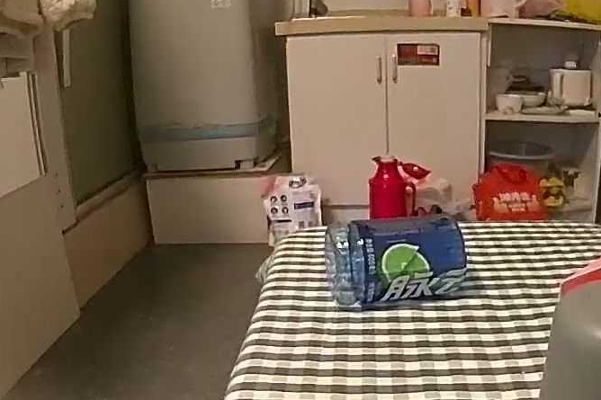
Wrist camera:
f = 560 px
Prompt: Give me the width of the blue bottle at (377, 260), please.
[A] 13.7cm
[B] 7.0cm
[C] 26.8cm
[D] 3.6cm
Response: B

